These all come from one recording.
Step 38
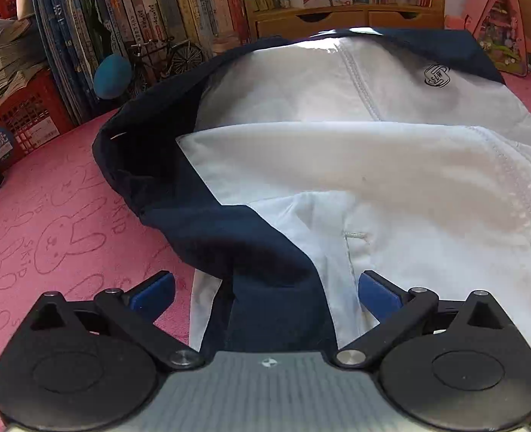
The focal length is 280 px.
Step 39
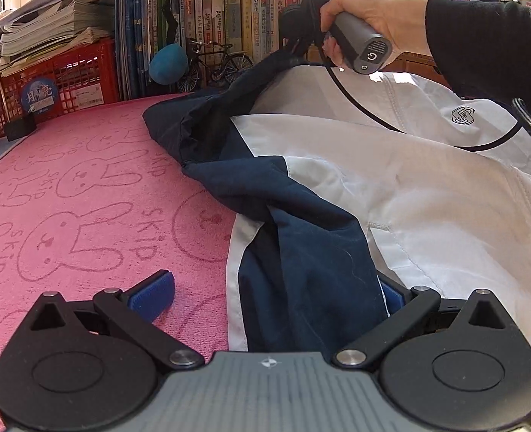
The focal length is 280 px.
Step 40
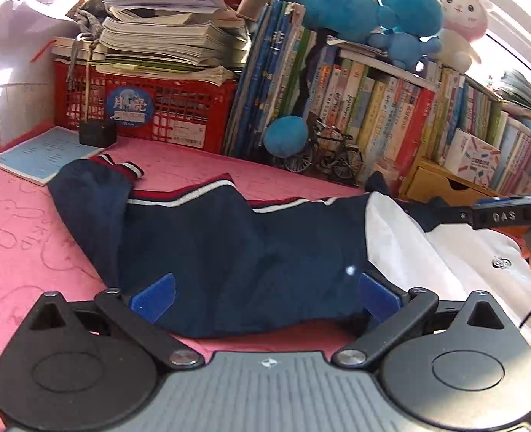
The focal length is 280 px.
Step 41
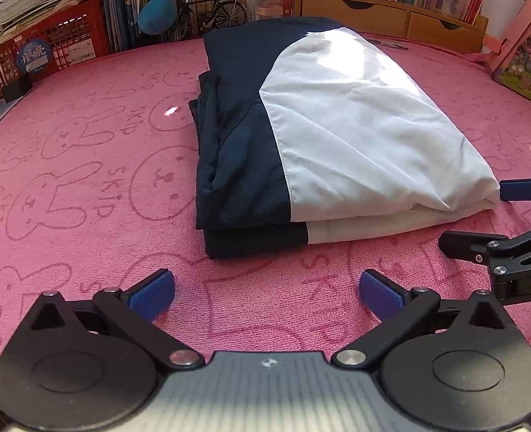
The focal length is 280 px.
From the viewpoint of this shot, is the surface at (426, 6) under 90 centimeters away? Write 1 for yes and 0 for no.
1
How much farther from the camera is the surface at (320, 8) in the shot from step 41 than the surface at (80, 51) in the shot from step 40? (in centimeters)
8.2
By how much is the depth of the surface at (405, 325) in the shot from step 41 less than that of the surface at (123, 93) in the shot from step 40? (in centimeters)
34.6
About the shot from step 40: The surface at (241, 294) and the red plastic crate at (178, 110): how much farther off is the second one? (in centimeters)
22.1
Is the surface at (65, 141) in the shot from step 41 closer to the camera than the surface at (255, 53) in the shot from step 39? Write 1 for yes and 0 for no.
1
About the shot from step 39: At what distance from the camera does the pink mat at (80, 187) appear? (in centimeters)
23.5
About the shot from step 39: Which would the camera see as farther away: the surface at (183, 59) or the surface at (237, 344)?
surface at (183, 59)
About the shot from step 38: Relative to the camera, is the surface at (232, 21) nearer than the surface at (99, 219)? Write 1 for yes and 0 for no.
0
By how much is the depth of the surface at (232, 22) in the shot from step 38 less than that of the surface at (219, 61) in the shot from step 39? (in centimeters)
6.9
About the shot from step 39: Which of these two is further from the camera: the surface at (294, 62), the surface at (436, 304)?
surface at (294, 62)
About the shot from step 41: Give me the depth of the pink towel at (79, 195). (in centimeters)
19.5
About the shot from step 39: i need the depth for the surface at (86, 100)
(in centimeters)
43.7
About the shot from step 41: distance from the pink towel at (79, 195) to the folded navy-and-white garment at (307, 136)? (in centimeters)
18.1
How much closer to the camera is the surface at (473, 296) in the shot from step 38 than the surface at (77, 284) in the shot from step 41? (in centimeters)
7.0
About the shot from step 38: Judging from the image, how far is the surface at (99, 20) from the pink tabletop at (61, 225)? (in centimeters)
35.5
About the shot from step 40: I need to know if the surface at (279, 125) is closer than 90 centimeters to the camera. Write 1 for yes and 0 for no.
1
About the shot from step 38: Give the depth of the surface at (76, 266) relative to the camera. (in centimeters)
21.2
